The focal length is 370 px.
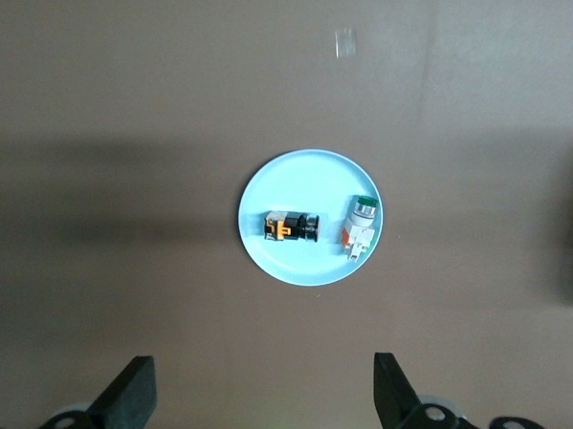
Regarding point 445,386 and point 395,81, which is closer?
point 395,81

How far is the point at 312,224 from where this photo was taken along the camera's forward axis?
458 millimetres

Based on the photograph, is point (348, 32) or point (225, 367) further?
point (225, 367)

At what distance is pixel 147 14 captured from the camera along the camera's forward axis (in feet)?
1.37

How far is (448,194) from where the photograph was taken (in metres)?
0.48

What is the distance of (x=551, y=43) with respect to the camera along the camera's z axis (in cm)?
42.6

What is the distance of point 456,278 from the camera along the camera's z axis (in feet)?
1.70

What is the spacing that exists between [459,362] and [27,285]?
0.65 metres

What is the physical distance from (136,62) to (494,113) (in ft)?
1.42

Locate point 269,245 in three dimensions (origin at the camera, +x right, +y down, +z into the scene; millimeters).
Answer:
(-23, 41, 498)

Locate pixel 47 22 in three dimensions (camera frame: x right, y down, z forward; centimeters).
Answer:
(-26.8, -21.6, 42.0)

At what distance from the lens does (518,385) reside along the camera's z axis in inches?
22.64

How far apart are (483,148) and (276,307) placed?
347 millimetres

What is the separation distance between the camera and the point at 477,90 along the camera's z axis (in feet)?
1.45

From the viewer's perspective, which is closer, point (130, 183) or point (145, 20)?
point (145, 20)

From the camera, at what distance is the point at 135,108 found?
17.67 inches

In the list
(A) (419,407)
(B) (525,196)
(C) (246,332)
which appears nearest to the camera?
(A) (419,407)

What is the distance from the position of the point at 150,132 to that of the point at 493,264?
1.607ft

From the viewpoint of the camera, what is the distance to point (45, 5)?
16.36 inches

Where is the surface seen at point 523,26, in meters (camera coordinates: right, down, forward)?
(0.270, -0.215, 0.421)

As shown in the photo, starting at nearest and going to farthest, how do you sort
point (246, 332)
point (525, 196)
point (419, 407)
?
point (419, 407)
point (525, 196)
point (246, 332)

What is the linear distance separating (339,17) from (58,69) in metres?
0.33

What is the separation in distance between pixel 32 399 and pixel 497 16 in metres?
0.84
